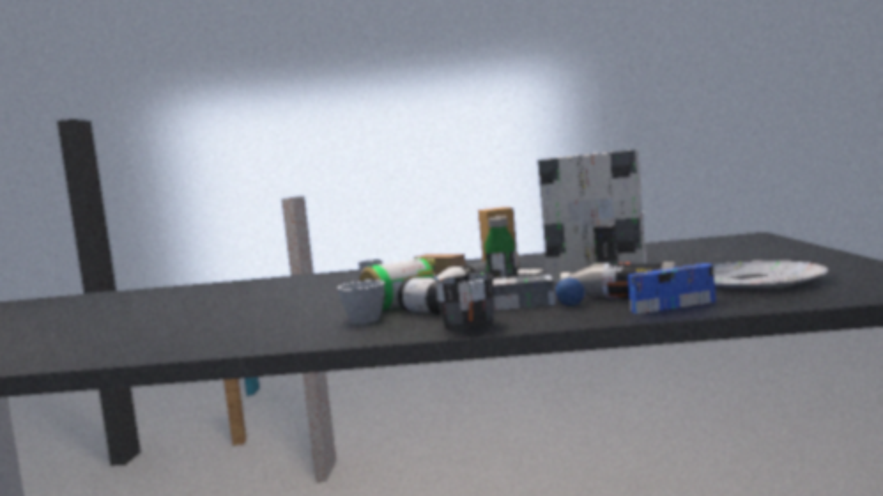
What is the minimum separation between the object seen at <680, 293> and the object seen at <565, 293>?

85 millimetres

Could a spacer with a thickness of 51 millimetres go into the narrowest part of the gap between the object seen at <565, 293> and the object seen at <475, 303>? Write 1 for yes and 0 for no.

1

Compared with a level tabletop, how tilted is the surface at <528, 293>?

90°

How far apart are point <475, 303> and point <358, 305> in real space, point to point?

207 millimetres

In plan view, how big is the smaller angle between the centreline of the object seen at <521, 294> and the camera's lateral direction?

1°

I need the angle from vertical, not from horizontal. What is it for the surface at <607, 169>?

0°

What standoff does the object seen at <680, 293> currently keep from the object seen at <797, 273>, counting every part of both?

46 millimetres

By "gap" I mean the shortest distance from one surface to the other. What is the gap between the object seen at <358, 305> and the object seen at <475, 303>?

97 millimetres

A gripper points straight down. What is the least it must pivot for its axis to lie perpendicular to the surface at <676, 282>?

90°

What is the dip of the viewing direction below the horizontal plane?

6°

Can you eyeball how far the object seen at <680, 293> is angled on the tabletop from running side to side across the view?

14°

